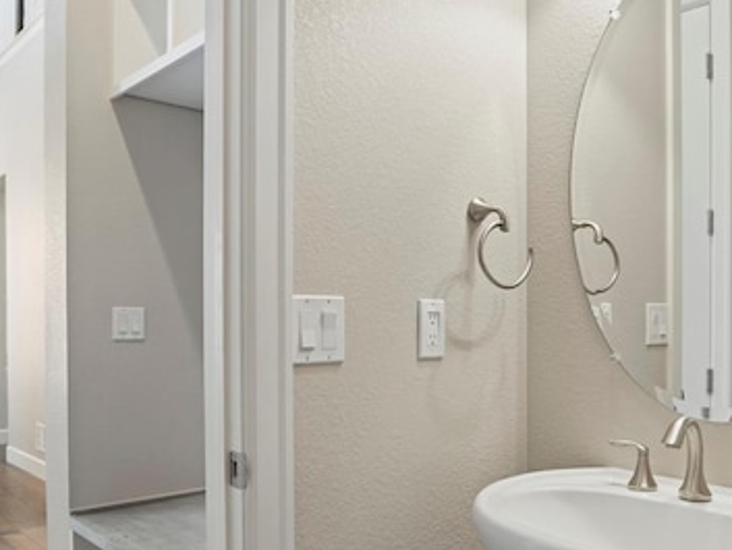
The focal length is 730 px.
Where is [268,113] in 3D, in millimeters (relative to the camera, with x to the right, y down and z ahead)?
(-159, -263, 1235)

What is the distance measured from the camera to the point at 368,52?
55.1 inches

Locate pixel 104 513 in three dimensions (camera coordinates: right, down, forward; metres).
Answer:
(-0.88, 0.81, 2.45)

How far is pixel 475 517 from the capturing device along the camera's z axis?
1172 mm

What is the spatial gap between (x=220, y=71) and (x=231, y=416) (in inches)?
22.5

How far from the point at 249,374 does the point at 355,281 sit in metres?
0.28

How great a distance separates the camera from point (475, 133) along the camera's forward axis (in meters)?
1.58

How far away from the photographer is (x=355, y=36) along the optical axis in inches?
54.4

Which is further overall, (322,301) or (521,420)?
(521,420)

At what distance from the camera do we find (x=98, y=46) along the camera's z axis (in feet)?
8.39

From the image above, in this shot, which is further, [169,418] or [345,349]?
[169,418]

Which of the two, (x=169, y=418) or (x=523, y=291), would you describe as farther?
(x=169, y=418)

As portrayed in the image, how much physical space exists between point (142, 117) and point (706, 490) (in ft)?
7.16

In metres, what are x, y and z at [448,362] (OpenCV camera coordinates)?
(0.17, 0.18, 1.50)

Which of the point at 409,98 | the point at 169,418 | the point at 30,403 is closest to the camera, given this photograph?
the point at 409,98

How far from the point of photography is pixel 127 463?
8.41 ft

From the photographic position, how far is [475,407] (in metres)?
1.55

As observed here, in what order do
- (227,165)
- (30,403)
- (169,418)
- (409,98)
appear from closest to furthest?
(227,165) → (409,98) → (169,418) → (30,403)

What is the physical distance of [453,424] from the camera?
1.50 m

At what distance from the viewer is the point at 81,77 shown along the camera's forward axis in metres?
2.51

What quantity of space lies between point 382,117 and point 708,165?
63 cm

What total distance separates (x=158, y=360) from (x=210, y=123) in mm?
1564

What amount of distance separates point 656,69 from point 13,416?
5255 mm
